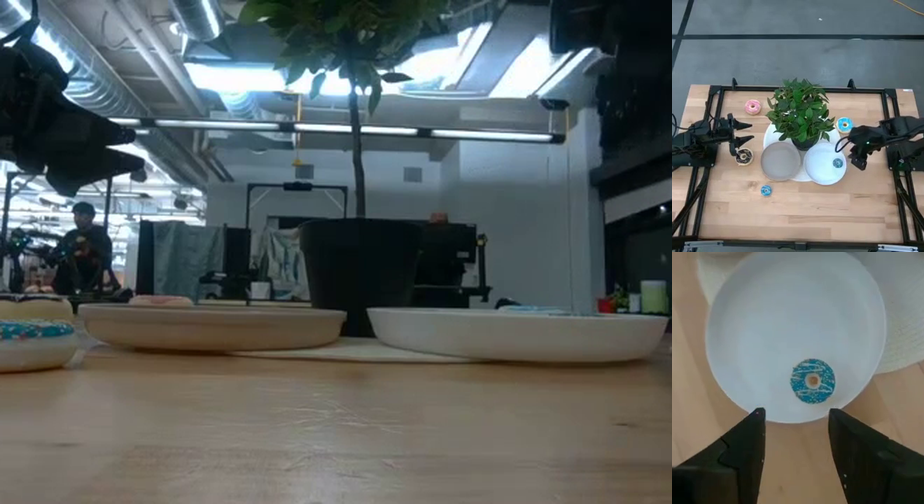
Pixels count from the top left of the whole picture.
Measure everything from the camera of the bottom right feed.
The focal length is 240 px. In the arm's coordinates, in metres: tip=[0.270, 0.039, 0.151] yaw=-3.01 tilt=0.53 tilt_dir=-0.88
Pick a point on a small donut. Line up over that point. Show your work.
Small donut: pixel (814, 381)
Where the gripper would land: (829, 411)
Error right in the picture: about -0.013 m
Error up in the picture: about 0.031 m
Picture right, in the arm's axes = (cos(yaw), sin(yaw)) = (cos(-3.01), sin(-3.01)) = (-0.991, -0.131)
Picture up, in the arm's axes = (-sin(yaw), cos(yaw)) = (0.131, -0.991)
Move = error right * picture right + error up * picture up = -0.013 * (-0.991, -0.131) + 0.031 * (0.131, -0.991) = (0.017, -0.029) m
New position = tip + move = (0.270, 0.039) + (0.017, -0.029) = (0.287, 0.010) m
Distance to move = sqrt(0.017^2 + (-0.029)^2) = 0.034 m
Lined up before the move (within 0.02 m)? 0.034 >= 0.02, so no
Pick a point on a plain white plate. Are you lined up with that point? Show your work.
Plain white plate: pixel (762, 332)
Where the gripper would land: (829, 411)
Error right in the picture: about -0.076 m
Error up in the picture: about 0.092 m
Picture right, in the arm's axes = (cos(yaw), sin(yaw)) = (cos(-3.01), sin(-3.01)) = (-0.991, -0.131)
Picture up, in the arm's axes = (-sin(yaw), cos(yaw)) = (0.131, -0.991)
Move = error right * picture right + error up * picture up = -0.076 * (-0.991, -0.131) + 0.092 * (0.131, -0.991) = (0.087, -0.081) m
New position = tip + move = (0.270, 0.039) + (0.087, -0.081) = (0.357, -0.042) m
Distance to move = sqrt(0.087^2 + (-0.081)^2) = 0.119 m
Lined up (within 0.02 m)? 0.119 >= 0.02, so no
